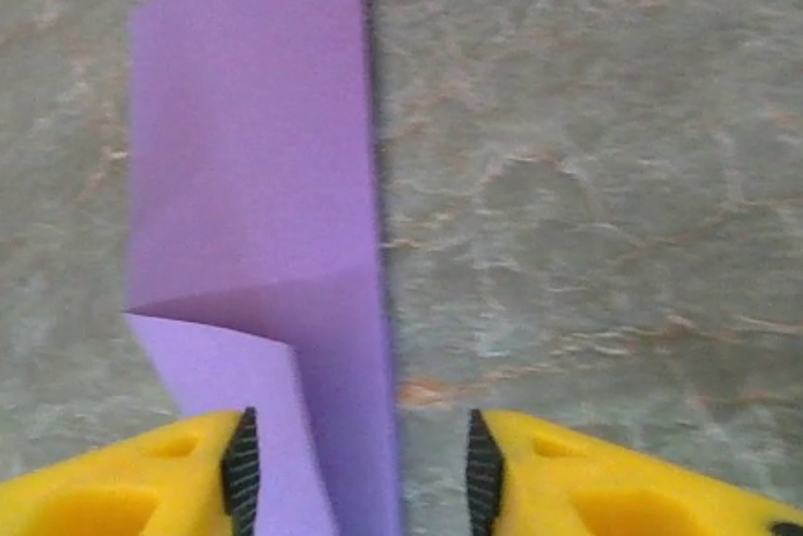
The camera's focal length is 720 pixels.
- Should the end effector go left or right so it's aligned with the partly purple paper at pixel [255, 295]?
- left
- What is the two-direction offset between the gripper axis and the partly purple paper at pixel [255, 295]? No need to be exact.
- left: 0.03 m, down: 0.04 m
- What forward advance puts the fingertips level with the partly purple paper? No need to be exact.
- around 0.08 m
